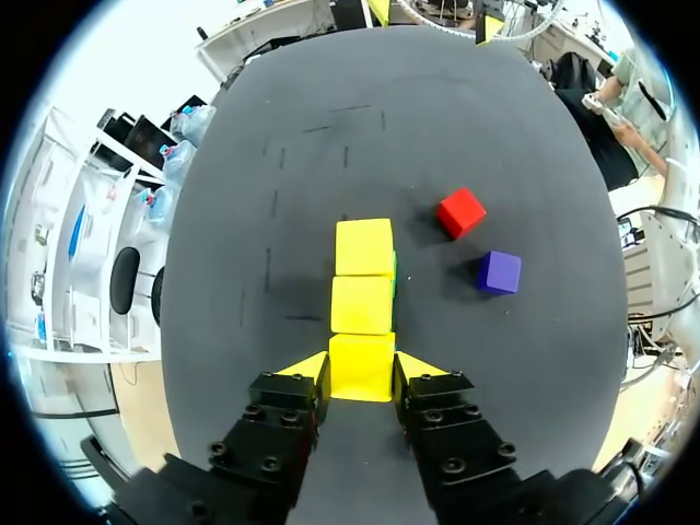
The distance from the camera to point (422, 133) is 0.234 meters.
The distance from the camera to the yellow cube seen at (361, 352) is 0.101 meters.
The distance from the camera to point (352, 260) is 0.123 meters.
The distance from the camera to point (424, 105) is 0.243 meters.
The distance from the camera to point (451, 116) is 0.234 meters.
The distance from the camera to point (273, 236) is 0.239 meters.
